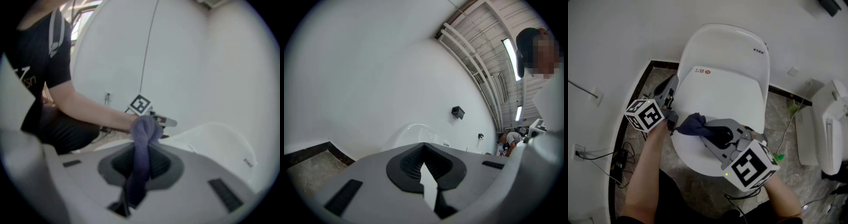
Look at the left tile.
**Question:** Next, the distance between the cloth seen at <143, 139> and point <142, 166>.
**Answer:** about 4.2 cm

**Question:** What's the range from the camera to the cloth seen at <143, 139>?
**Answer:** about 9.7 cm

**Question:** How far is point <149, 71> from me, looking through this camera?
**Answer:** about 59.6 cm

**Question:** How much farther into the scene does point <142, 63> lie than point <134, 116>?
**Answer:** about 34.6 cm

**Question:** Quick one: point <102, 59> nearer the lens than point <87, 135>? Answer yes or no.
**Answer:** no

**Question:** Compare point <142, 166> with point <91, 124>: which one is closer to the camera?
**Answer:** point <142, 166>

